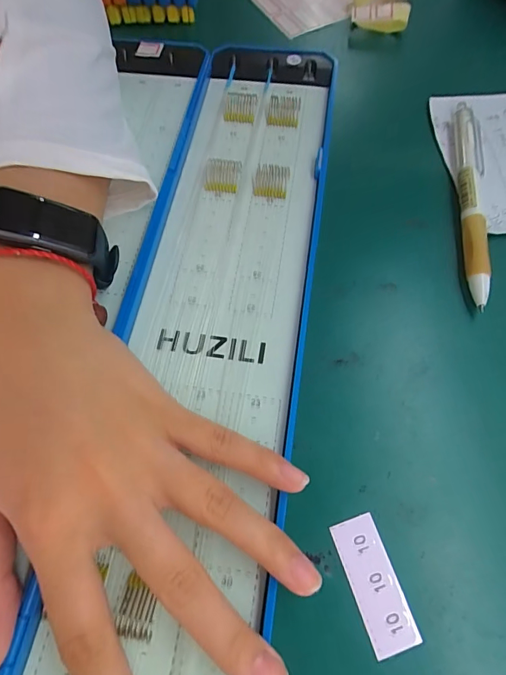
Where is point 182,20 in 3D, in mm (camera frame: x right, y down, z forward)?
(-54, -244, 312)

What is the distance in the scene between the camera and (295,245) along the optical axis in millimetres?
218

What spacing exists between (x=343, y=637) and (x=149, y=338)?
147 mm

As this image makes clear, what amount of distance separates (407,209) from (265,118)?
4.15 inches

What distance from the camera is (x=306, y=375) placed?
0.193 metres

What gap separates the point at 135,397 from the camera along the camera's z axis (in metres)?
0.159

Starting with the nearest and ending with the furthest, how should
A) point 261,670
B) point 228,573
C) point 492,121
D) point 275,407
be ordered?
point 261,670 < point 228,573 < point 275,407 < point 492,121

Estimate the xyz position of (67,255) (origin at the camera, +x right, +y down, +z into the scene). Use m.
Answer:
(-0.078, -0.035, 0.171)

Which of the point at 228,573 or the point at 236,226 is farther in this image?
the point at 236,226

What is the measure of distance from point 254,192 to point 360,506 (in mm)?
172

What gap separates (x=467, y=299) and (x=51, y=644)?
23.3 cm

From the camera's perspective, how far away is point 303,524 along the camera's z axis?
16.6 centimetres

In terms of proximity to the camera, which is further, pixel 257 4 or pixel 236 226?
pixel 257 4

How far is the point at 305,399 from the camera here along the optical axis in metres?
0.187

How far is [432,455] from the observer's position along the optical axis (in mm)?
178

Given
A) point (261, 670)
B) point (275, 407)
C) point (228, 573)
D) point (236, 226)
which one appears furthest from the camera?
point (236, 226)

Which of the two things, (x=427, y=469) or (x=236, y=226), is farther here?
(x=236, y=226)

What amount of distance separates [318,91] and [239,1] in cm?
13.5

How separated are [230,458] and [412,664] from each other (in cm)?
9.9

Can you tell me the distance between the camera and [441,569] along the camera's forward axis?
0.160 metres

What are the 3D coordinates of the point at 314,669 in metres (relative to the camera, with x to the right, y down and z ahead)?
(0.023, 0.123, 0.149)

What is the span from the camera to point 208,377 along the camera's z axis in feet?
0.617

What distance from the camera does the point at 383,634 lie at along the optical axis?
0.491 ft
